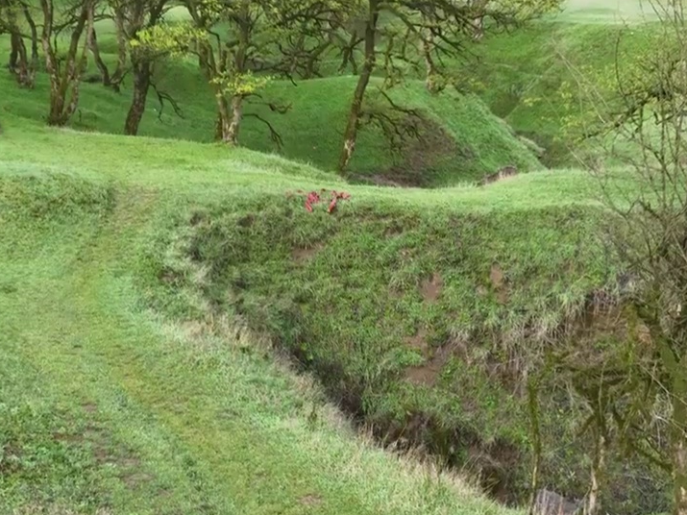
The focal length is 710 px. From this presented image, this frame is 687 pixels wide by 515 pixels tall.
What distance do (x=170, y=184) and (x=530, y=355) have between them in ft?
40.0

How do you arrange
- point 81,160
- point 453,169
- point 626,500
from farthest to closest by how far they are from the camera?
point 453,169, point 81,160, point 626,500

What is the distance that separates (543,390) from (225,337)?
932cm

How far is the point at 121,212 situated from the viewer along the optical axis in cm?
2088

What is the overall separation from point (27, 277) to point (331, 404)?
7.92 metres

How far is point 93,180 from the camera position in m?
22.1

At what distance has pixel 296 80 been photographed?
49360 mm

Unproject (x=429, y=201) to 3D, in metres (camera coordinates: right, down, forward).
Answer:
(2.73, -1.87, 23.91)

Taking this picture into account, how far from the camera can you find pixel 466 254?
22008mm

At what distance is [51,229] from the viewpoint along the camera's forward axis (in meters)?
19.1

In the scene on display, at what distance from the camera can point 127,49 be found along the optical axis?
127ft

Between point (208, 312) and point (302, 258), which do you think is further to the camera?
point (302, 258)

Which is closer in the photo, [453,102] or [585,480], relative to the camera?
[585,480]

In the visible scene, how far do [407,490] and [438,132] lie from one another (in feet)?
120

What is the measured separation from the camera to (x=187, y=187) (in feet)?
74.5

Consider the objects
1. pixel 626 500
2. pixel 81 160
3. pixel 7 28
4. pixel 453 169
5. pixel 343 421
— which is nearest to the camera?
pixel 343 421

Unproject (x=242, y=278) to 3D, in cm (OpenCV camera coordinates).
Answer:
(-293, 60, 2021)

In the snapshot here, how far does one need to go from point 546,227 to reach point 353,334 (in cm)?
698

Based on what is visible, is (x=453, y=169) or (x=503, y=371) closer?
(x=503, y=371)

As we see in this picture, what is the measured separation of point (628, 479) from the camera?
18650 mm

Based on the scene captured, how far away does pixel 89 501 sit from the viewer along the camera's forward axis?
30.4ft

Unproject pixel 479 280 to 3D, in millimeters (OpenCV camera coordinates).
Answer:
(3910, 646, 21639)

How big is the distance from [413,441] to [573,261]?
7124 millimetres
